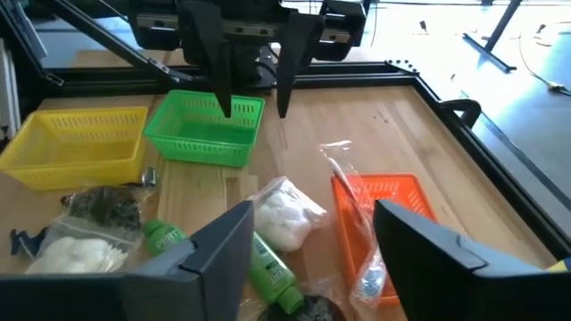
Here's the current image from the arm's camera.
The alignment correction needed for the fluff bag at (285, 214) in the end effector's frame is 17mm left and 129mm down.
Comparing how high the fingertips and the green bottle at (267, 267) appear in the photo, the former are higher.
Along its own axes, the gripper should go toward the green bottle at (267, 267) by 36mm left and 154mm down.
